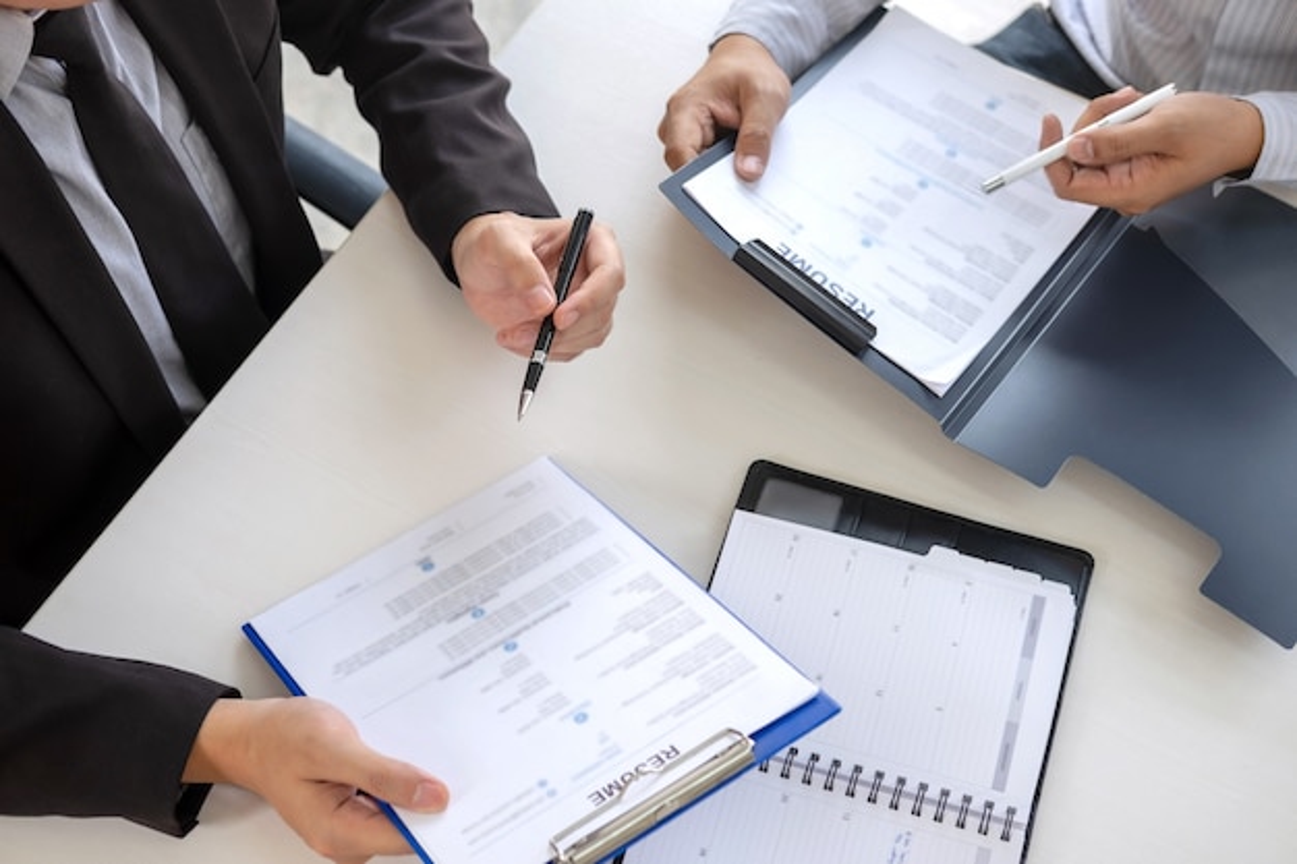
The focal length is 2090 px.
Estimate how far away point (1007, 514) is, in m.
1.266
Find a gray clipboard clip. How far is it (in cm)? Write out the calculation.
Location: (806, 297)
Opposite edges: (738, 247), (869, 344)
Size in pixels = √((869 - 738)² + (344 - 247)²) = 163 px
Real size ≈ 10.1 cm
Distance = focal length × real size / size in pixels = 2090 × 10.1 / 163 = 129.5 cm
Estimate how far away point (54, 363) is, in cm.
126.4
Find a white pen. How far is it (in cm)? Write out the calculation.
Location: (1065, 141)
Opposite edges: (983, 189), (1173, 88)
Size in pixels = √((1173 - 983)² + (189 - 88)²) = 215 px
Real size ≈ 13.8 cm
Distance = focal length × real size / size in pixels = 2090 × 13.8 / 215 = 134.1 cm
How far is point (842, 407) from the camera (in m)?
1.303
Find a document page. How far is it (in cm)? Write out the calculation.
Location: (908, 191)
Opposite edges: (809, 92), (1016, 307)
Size in pixels = √((1016 - 809)² + (307 - 92)²) = 298 px
Real size ≈ 19.3 cm
Distance = focal length × real size / size in pixels = 2090 × 19.3 / 298 = 135.4 cm
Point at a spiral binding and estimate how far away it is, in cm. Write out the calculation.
Location: (896, 792)
Opposite edges: (761, 763), (1018, 825)
Size in pixels = √((1018 - 761)² + (825 - 763)²) = 264 px
Real size ≈ 14.8 cm
Distance = focal length × real size / size in pixels = 2090 × 14.8 / 264 = 117.2 cm
